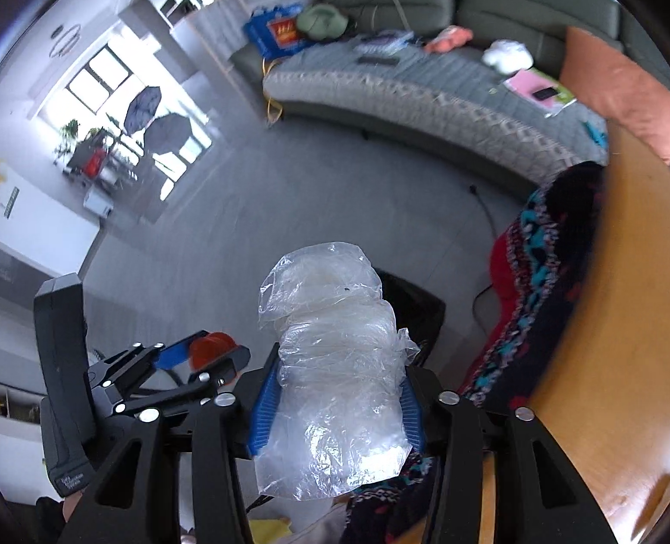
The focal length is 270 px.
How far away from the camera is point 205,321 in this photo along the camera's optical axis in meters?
1.117

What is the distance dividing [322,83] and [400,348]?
1.085m

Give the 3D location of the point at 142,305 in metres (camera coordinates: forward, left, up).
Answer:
(1.361, 1.237, -0.201)

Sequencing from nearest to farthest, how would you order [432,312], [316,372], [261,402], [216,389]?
[261,402]
[316,372]
[216,389]
[432,312]

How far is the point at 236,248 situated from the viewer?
1.213m

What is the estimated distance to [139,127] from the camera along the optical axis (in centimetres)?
265.5

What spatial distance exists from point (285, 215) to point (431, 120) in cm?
75.2

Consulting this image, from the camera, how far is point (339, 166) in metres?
1.187

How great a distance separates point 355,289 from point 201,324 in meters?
1.214

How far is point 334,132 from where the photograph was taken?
1292 millimetres

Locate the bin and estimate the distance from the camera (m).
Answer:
(418, 303), 0.617 m

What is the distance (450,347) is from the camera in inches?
29.97

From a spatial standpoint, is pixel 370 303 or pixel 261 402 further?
pixel 370 303

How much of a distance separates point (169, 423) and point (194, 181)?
1.974 meters

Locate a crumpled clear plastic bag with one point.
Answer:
(333,362)

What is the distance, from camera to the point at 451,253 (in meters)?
0.878

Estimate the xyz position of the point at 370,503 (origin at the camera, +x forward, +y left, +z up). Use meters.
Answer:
(0.312, -0.058, -0.384)

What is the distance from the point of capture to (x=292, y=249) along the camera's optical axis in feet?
3.603

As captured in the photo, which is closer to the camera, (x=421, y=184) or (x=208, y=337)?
(x=208, y=337)
